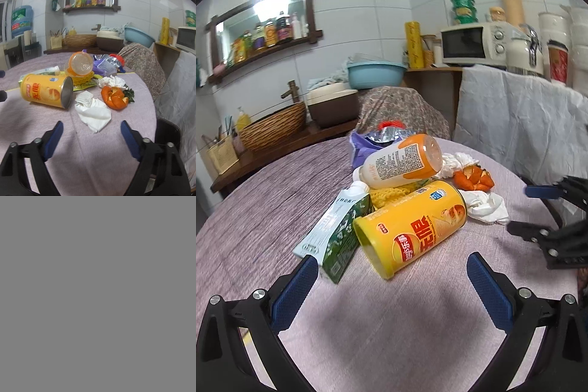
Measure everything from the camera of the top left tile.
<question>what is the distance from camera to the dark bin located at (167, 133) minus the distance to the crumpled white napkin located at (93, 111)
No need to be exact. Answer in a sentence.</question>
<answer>With the crumpled white napkin located at (93, 111) set to zero depth, the dark bin located at (167, 133) sits at 9 in.</answer>
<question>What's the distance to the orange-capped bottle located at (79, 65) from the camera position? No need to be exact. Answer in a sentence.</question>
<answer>From the viewpoint of this photo, the orange-capped bottle located at (79, 65) is 7 in away.</answer>
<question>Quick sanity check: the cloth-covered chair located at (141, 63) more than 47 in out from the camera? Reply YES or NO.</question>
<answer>NO</answer>
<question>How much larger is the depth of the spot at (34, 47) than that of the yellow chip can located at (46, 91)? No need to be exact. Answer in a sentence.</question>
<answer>Behind the yellow chip can located at (46, 91), at a greater camera distance, sits the spot at (34, 47), by 22 in.</answer>
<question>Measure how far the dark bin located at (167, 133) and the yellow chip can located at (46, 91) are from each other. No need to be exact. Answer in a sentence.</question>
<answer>Measured in 3D, the distance from the dark bin located at (167, 133) to the yellow chip can located at (46, 91) is 23 in.</answer>
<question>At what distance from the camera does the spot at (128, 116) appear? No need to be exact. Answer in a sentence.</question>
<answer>The picture puts the spot at (128, 116) at a depth of 8 in.</answer>
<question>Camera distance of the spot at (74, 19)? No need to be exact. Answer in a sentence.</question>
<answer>The spot at (74, 19) is at a depth of 36 in.</answer>
